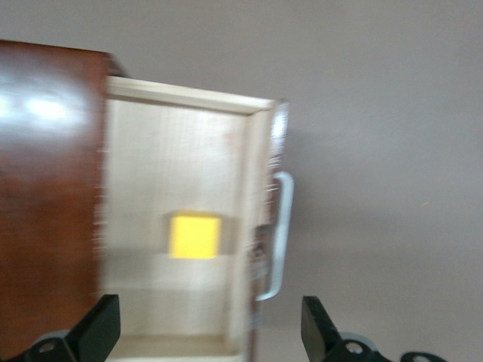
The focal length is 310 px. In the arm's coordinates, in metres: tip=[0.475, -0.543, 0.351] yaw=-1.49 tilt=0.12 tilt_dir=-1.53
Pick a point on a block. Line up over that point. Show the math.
Block: at (194, 236)
Spot straight below the gripper: (200, 233)
Error right in the image ≈ -0.007 m
Error up in the image ≈ -0.002 m
Image right, in the arm's axes = (cos(yaw), sin(yaw)) = (cos(-1.49), sin(-1.49)) = (0.081, -0.997)
Image up, in the arm's axes = (-sin(yaw), cos(yaw)) = (0.997, 0.081)
Move = error right · image right + error up · image up = -0.007 · (0.081, -0.997) + (-0.002) · (0.997, 0.081) = (-0.003, 0.007) m
Goal = tip + move = (0.475, -0.543) + (-0.003, 0.007) = (0.472, -0.536) m
Length of the move = √((-0.003)² + 0.007²) = 0.008 m
Lined up before moving (within 0.02 m)? 0.008 < 0.02, so yes
